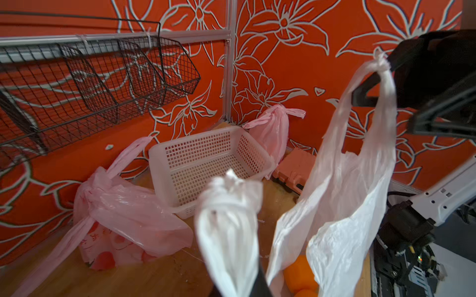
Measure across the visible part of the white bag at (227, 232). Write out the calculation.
Physical size ≈ 3.0 cm
Endpoints: (195, 231), (256, 234)
Size in pixels = √((256 - 195)² + (234 - 231)²) = 61 px
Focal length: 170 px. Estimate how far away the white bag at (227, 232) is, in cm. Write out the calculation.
Distance from the camera = focal length × physical size / size in pixels = 170 × 3.0 / 61 = 8.4 cm
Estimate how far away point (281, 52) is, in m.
0.695
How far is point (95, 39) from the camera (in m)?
0.333
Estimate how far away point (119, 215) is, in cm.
31.4
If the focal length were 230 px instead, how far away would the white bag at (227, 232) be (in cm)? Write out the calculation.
Distance from the camera = focal length × physical size / size in pixels = 230 × 3.0 / 61 = 11.3 cm
